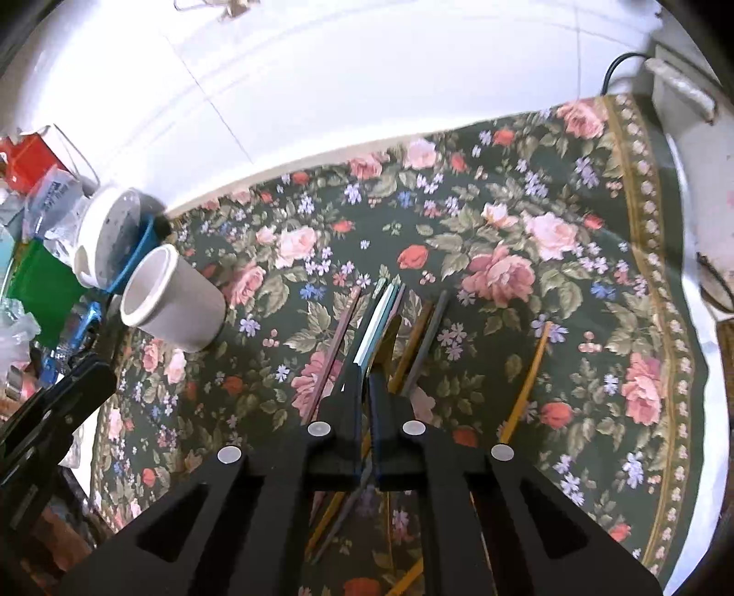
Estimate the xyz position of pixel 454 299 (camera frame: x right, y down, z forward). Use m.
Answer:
(0.074, -0.003, 0.211)

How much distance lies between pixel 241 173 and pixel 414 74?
275 millimetres

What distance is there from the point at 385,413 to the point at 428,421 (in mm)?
107

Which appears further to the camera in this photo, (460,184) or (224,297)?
(224,297)

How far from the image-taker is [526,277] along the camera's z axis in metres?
0.198

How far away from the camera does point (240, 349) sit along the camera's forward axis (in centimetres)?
25.6

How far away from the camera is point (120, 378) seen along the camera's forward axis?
30.9 centimetres

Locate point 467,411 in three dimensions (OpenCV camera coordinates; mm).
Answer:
(70, 71, 165)

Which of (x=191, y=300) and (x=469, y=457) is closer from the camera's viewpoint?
(x=469, y=457)

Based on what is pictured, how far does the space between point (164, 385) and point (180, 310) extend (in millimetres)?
120

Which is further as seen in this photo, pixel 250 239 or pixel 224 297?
pixel 250 239

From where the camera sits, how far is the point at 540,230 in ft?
0.704

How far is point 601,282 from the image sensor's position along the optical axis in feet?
0.563

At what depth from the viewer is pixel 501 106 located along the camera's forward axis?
0.759 ft

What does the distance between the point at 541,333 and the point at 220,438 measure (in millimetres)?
278

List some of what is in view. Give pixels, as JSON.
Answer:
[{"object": "thin gold spoon", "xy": [390, 337]}]

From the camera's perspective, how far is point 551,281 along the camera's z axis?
0.188 meters

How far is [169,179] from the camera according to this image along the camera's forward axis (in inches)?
14.57
